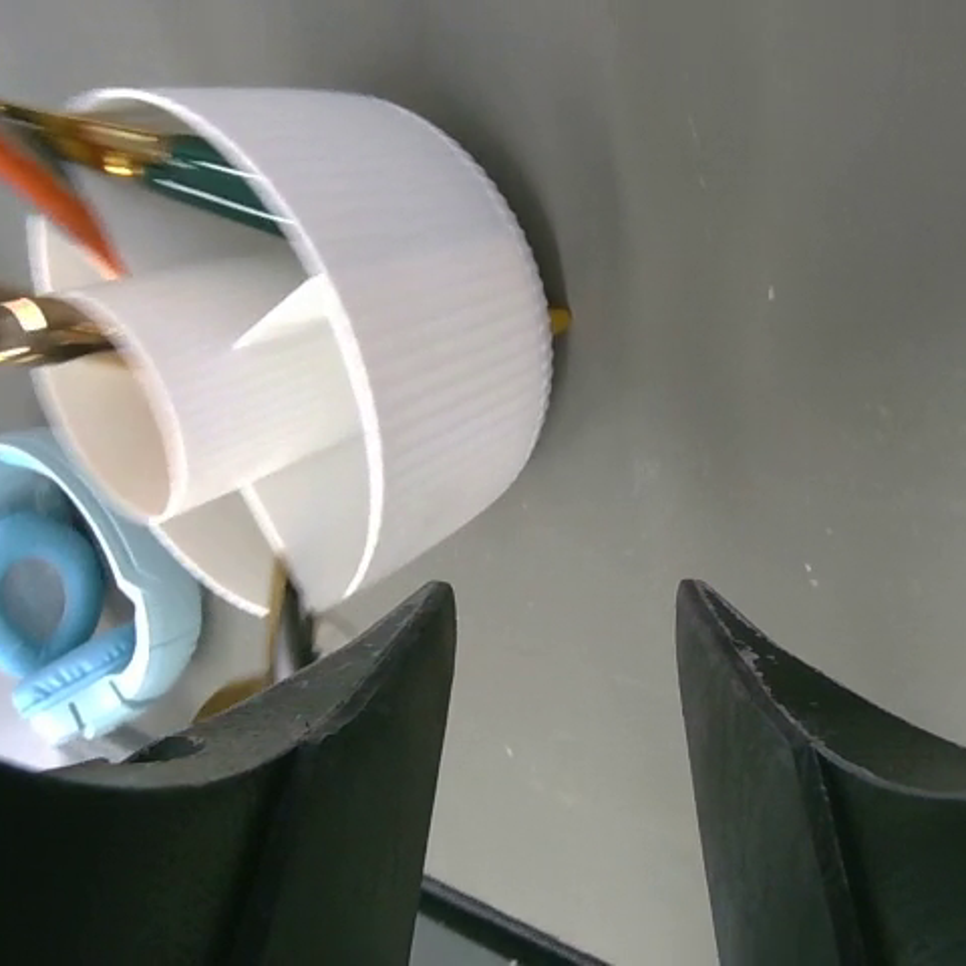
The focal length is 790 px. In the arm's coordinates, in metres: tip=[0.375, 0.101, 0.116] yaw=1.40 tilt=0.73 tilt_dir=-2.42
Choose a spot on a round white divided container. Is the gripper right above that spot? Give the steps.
Round white divided container: pixel (335, 437)
Spot straight below the gripper: (776, 430)
Gap right in the picture ≈ -0.112 m
Gap up in the picture ≈ -0.007 m
Picture right, in the arm's axes = (cos(yaw), sin(yaw)) = (cos(1.40), sin(1.40)) = (0.170, 0.985)
Picture up, in the arm's axes = (-sin(yaw), cos(yaw)) = (-0.985, 0.170)
Move = gap right · picture right + gap up · picture up = -0.112 · (0.170, 0.985) + (-0.007) · (-0.985, 0.170) = (-0.012, -0.112) m
New position = tip + move = (0.375, 0.101) + (-0.012, -0.112) = (0.363, -0.011) m
Distance to move = √((-0.012)² + (-0.112)²) = 0.113 m
Lined up (within 0.02 m)? 0.113 ≥ 0.02, so no
